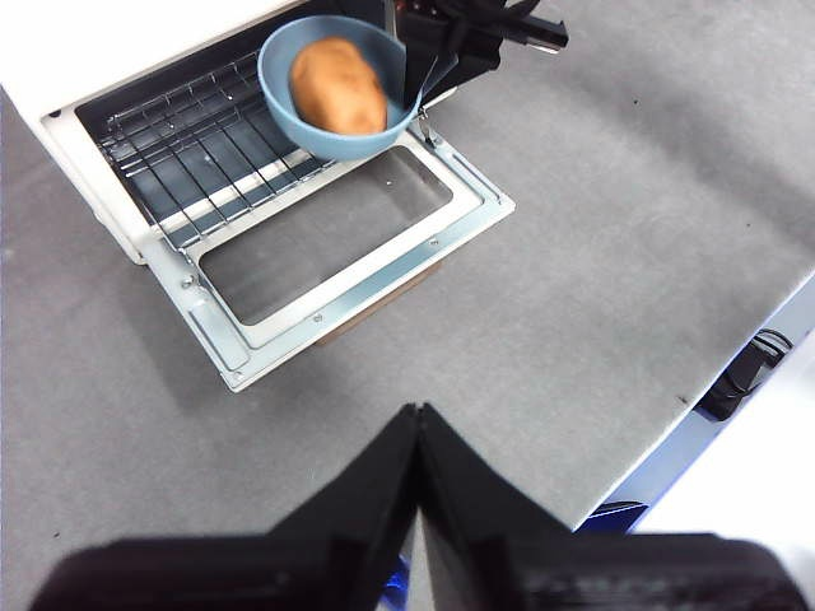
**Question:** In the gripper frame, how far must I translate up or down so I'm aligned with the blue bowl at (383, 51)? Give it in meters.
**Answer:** 0.101 m up.

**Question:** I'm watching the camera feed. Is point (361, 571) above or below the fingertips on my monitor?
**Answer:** Below.

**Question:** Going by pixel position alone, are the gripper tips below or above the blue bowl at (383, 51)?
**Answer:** Below.

